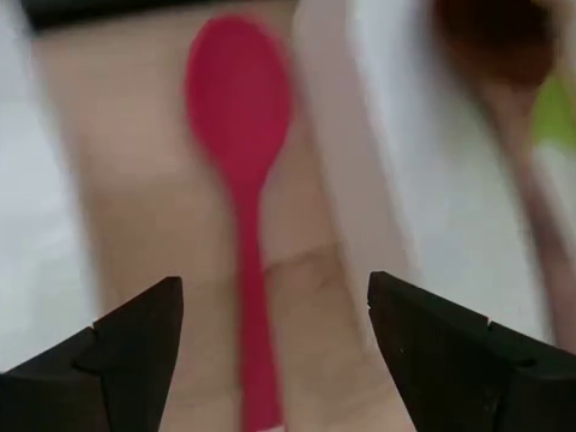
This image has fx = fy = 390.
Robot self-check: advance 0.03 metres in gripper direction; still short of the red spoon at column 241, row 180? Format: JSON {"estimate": true}
